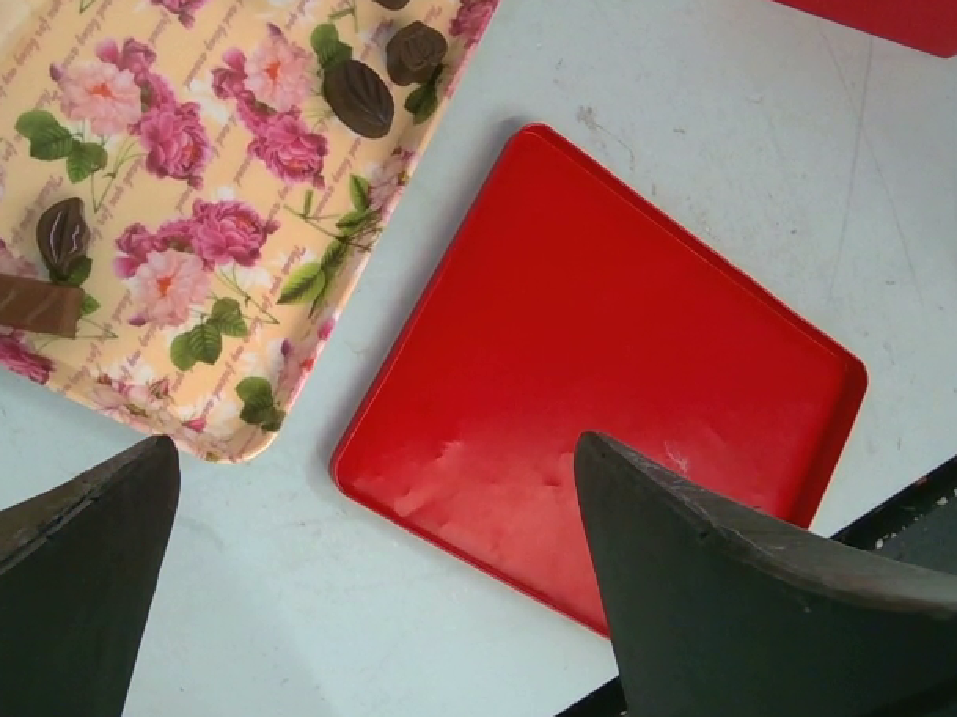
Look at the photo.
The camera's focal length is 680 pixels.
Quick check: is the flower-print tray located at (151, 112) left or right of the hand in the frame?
Left.
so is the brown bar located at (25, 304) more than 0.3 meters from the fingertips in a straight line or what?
No.
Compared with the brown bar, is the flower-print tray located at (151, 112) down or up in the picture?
Up.
